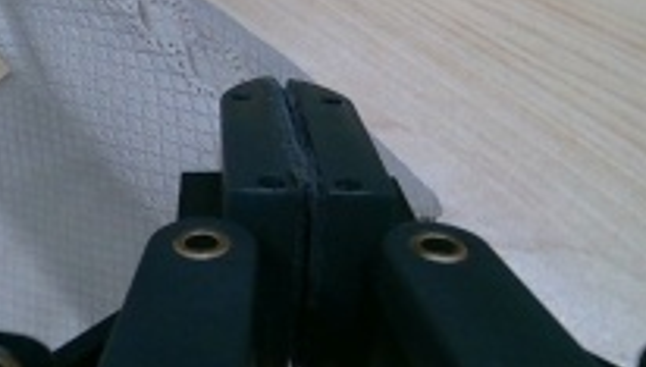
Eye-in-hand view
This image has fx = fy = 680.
- If I'm looking through this camera, how far away is the cloth at (17, 196)?
a. 7.1 inches b. 11.4 inches
- a. 7.1 inches
- Tell me the distance from the viewpoint to the point at (76, 183).
a. 3.9 inches b. 7.0 inches c. 12.5 inches
- b. 7.0 inches
- In this picture, how far from the camera is the point at (550, 127)?
a. 3.5 inches b. 7.6 inches c. 1.6 inches
- b. 7.6 inches
- i need the depth for the point at (559, 183)
a. 3.5 inches b. 7.3 inches
- b. 7.3 inches
- Which is nearer to us in this shot, the point at (123, 64) or the point at (613, 218)?
a. the point at (613, 218) b. the point at (123, 64)
- b. the point at (123, 64)
- For this image, determine the depth of the point at (628, 23).
a. 84.8 inches b. 8.3 inches c. 39.1 inches d. 18.0 inches
- b. 8.3 inches
- What's the z-distance of the point at (638, 42) from the camera?
a. 12.5 inches b. 3.5 inches c. 5.3 inches d. 8.2 inches
- d. 8.2 inches
- How far is the cloth at (17, 196) from the point at (550, 127)?
a. 3.5 inches b. 5.8 inches
- b. 5.8 inches
